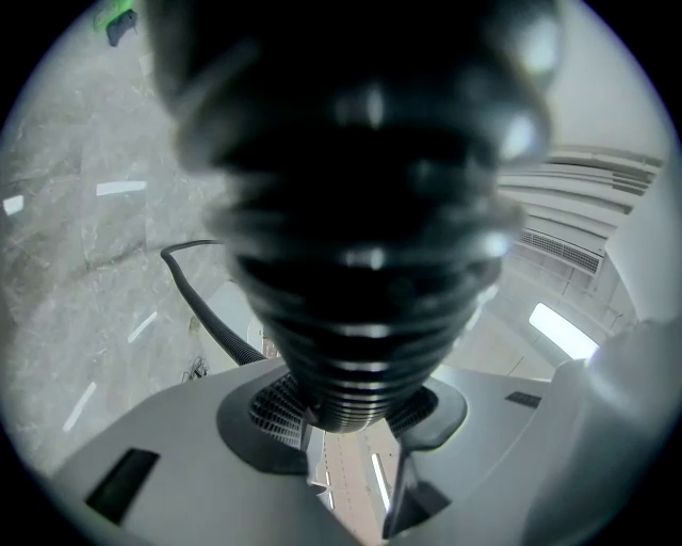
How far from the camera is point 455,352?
1.63m

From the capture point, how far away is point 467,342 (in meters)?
1.52

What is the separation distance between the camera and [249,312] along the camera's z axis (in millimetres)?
1574

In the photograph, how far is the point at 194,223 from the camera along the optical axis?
1024 mm

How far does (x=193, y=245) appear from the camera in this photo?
1.09m

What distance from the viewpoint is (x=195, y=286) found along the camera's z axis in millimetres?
1228

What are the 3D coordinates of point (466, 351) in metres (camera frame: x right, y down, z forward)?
(1.478, 0.896, 1.494)

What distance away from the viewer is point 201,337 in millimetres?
1331

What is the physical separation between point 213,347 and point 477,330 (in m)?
2.93

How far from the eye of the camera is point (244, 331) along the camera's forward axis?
1.36m

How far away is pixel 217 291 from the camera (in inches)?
66.05

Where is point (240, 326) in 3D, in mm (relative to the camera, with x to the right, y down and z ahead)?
(-961, 506, 1383)

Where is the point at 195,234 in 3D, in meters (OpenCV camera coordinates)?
(-1.222, -0.346, 1.081)
